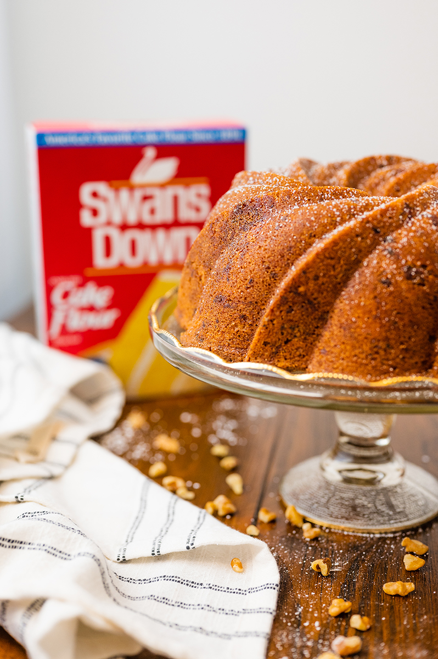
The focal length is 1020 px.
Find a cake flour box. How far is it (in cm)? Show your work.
Pixel: (121, 233)
Edges: (95, 357), (144, 128)
Span in the image = sqrt((144 - 95)^2 + (357 - 128)^2) = 234 px
True span: about 16.4 cm
Distance = focal length * true span / span in the image = 1020 * 16.4 / 234 = 71.5 cm
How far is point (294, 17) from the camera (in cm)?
88.8
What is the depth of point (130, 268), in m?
0.724
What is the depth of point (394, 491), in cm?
59.2
